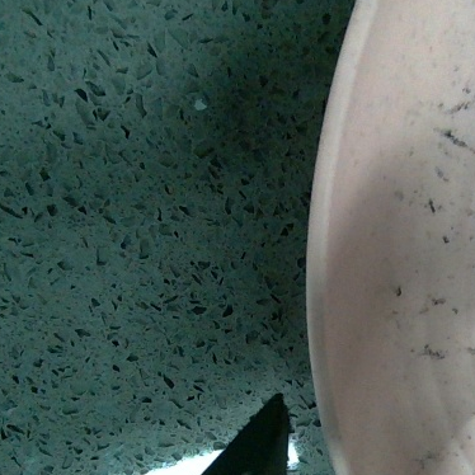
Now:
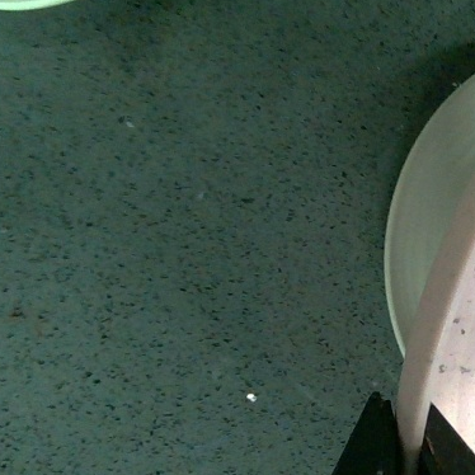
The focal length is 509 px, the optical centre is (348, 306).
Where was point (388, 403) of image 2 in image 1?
on the gripper
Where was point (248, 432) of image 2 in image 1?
out of view
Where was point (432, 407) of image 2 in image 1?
on the gripper
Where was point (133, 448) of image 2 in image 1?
out of view
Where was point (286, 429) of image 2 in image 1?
out of view
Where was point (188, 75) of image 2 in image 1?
out of view
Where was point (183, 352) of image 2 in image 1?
out of view
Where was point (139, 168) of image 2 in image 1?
out of view
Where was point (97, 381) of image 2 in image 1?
out of view
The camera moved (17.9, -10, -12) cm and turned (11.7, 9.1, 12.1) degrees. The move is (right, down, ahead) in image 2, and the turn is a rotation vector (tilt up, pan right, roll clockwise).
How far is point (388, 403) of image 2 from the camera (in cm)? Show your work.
Same point in image 1: it moves with the camera, so can't triangulate
Depth ≈ 9.9 cm
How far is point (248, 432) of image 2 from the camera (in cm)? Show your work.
Same point in image 1: out of view, so can't triangulate
Depth ≈ 25.1 cm
